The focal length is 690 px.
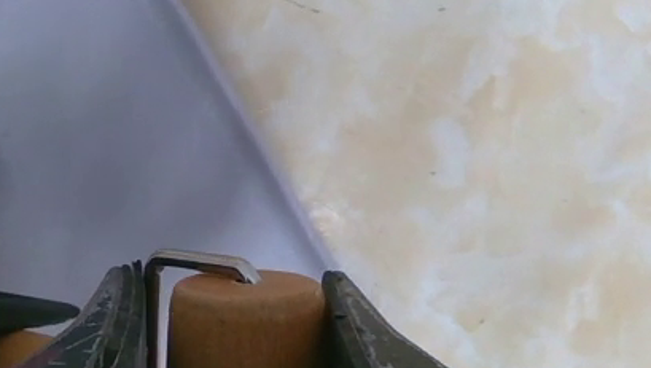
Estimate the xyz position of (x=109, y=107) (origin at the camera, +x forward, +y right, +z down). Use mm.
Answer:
(226, -73, -26)

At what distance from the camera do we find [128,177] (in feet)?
0.755

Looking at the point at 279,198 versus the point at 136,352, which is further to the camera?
the point at 279,198

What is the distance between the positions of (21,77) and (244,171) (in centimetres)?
8.1

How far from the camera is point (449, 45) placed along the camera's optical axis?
24.7cm

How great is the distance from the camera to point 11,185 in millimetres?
223

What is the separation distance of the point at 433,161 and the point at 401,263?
0.039 meters

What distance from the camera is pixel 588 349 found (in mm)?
272

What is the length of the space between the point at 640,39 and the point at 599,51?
1.6cm

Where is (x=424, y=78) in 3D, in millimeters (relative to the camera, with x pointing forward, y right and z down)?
(246, 34, -37)

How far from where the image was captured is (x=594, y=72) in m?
0.258

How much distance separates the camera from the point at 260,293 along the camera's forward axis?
0.376 ft

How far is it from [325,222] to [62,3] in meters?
0.116

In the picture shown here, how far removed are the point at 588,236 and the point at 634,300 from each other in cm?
3.3

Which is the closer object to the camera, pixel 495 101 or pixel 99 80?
pixel 99 80

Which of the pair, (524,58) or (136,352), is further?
(524,58)

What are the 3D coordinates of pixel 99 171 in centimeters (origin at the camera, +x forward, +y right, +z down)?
(22.8, -7.7, -0.4)

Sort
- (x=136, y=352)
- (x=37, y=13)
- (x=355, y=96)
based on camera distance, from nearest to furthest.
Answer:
(x=136, y=352)
(x=37, y=13)
(x=355, y=96)

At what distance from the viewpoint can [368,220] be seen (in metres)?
0.250

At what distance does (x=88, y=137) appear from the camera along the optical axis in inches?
8.90

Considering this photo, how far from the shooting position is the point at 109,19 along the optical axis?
0.729ft

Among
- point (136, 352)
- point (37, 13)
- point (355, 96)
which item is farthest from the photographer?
point (355, 96)

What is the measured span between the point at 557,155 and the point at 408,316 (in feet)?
0.263
